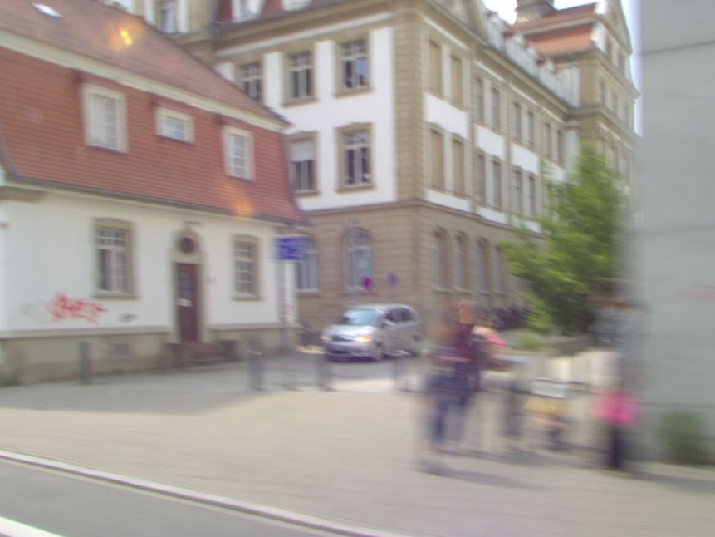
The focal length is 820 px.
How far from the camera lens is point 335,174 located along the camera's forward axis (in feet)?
129

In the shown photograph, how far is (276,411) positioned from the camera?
12215 mm

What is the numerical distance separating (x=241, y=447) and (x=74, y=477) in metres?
1.95

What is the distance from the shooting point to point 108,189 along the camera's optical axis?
66.3 feet

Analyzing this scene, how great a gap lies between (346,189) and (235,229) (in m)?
14.1

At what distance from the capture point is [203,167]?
24663mm

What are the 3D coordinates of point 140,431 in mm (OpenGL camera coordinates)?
(-2958, -2140, -11022)

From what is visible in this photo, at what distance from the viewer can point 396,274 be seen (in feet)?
116

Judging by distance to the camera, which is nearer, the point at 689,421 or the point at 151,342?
the point at 689,421

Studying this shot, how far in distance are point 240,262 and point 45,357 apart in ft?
34.7

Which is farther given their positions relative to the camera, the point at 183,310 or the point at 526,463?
the point at 183,310

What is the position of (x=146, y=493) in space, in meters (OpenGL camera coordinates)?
(-2.03, -2.07, -7.71)

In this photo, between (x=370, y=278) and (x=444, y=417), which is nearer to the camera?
(x=444, y=417)

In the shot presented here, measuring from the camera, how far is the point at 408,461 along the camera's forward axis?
8.32 m

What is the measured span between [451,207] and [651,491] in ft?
110

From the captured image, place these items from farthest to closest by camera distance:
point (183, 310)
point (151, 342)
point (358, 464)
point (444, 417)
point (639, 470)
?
point (183, 310) > point (151, 342) > point (358, 464) > point (444, 417) > point (639, 470)

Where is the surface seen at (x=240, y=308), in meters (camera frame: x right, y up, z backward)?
(-3.66, -1.21, -25.50)

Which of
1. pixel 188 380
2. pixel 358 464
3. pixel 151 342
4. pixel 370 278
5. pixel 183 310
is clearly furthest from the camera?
pixel 370 278

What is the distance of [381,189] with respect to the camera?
38.1 m

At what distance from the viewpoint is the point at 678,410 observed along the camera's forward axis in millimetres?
7739

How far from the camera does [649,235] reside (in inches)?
312

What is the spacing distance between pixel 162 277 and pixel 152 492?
15317 millimetres

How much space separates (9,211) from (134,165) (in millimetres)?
4298
